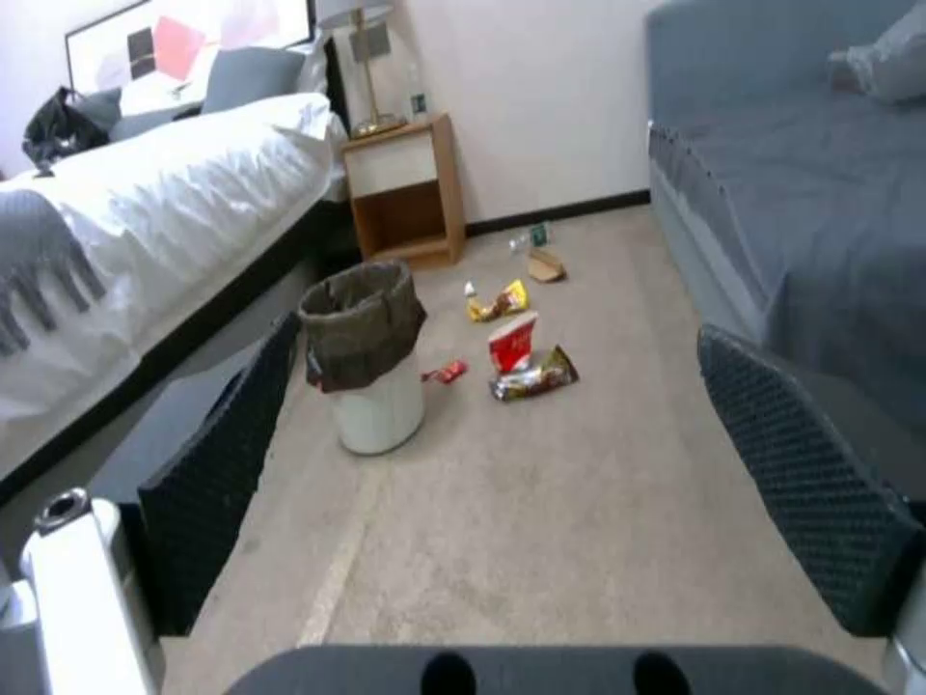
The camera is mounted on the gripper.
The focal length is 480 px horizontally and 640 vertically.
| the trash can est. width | 23.2cm |
